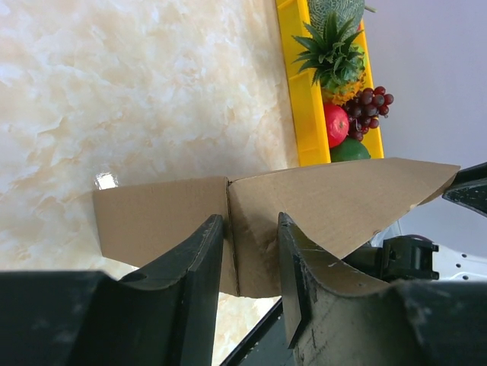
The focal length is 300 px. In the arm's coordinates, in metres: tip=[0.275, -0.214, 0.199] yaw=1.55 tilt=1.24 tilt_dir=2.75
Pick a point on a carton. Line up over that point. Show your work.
Carton: at (340, 202)
Spot straight below the gripper: (249, 221)
Gap right in the picture ≈ 0.067 m
Gap up in the picture ≈ 0.014 m
Picture right, in the arm's axes = (cos(yaw), sin(yaw)) = (cos(1.55), sin(1.55)) = (0.021, 1.000)
Picture up, in the arm's axes = (-sin(yaw), cos(yaw)) = (-1.000, 0.021)
Move = gap right × picture right + gap up × picture up = 0.067 × (0.021, 1.000) + 0.014 × (-1.000, 0.021) = (-0.013, 0.067) m
Goal = tip + move = (0.275, -0.214) + (-0.013, 0.067) = (0.262, -0.147) m
Length of the move = √((-0.013)² + 0.067²) = 0.068 m
Already lined up (within 0.02 m)? 0.068 ≥ 0.02, so no
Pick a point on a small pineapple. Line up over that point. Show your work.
Small pineapple: at (332, 53)
Spot straight below the gripper: (249, 221)
Gap right in the picture ≈ 0.232 m
Gap up in the picture ≈ 0.247 m
Picture right, in the arm's axes = (cos(yaw), sin(yaw)) = (cos(1.55), sin(1.55)) = (0.021, 1.000)
Picture up, in the arm's axes = (-sin(yaw), cos(yaw)) = (-1.000, 0.021)
Move = gap right × picture right + gap up × picture up = 0.232 × (0.021, 1.000) + 0.247 × (-1.000, 0.021) = (-0.242, 0.237) m
Goal = tip + move = (0.275, -0.214) + (-0.242, 0.237) = (0.033, 0.023) m
Length of the move = √((-0.242)² + 0.237²) = 0.339 m
Already lined up (within 0.02 m)? 0.339 ≥ 0.02, so no
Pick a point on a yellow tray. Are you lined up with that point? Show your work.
Yellow tray: at (307, 104)
Spot straight below the gripper: (249, 221)
Gap right in the picture ≈ 0.277 m
Gap up in the picture ≈ 0.213 m
Picture right, in the arm's axes = (cos(yaw), sin(yaw)) = (cos(1.55), sin(1.55)) = (0.021, 1.000)
Picture up, in the arm's axes = (-sin(yaw), cos(yaw)) = (-1.000, 0.021)
Move = gap right × picture right + gap up × picture up = 0.277 × (0.021, 1.000) + 0.213 × (-1.000, 0.021) = (-0.207, 0.281) m
Goal = tip + move = (0.275, -0.214) + (-0.207, 0.281) = (0.068, 0.067) m
Length of the move = √((-0.207)² + 0.281²) = 0.349 m
Lined up (within 0.02 m)? 0.349 ≥ 0.02, so no
